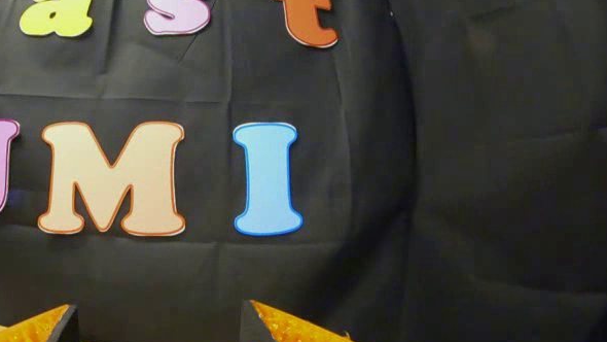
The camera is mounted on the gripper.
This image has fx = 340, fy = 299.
Query: Okay, the surface at (383, 132) versus the surface at (230, 300): which one's closer to the camera?
1) the surface at (230, 300)
2) the surface at (383, 132)
Result: 1
Query: Okay, the surface at (389, 25) versus the surface at (146, 252): which one's closer to the camera?
1) the surface at (389, 25)
2) the surface at (146, 252)
Result: 2
Query: Where along the depth axis is the surface at (43, 98), counting from the camera?
1) 37.4 cm
2) 62.0 cm
3) 22.6 cm
4) 13.7 cm
Result: 2
Query: Tell me the distance from the viewpoint to the surface at (72, 137).
1) 63.3 cm
2) 119.2 cm
Result: 1
